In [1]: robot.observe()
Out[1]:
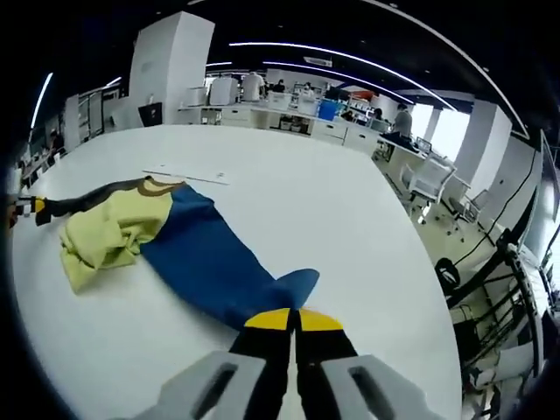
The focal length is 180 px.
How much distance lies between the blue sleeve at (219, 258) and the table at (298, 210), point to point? 17.8 centimeters.
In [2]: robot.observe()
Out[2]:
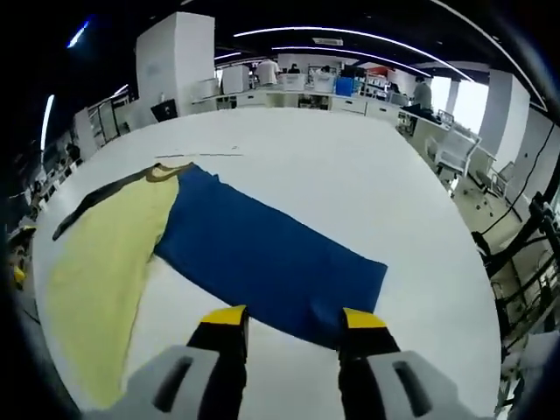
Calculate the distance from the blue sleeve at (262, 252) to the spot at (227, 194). 12.1 centimeters.
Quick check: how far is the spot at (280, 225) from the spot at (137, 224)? 21.6 centimeters.
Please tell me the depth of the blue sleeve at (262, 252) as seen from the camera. 18.4 centimeters.
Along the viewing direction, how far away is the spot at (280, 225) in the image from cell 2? 21.1 centimeters.
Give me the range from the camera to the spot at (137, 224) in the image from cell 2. 20.5 centimeters.
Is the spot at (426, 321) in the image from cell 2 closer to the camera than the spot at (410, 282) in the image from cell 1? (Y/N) Y.
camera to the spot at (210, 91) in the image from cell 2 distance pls 185.3 centimeters.
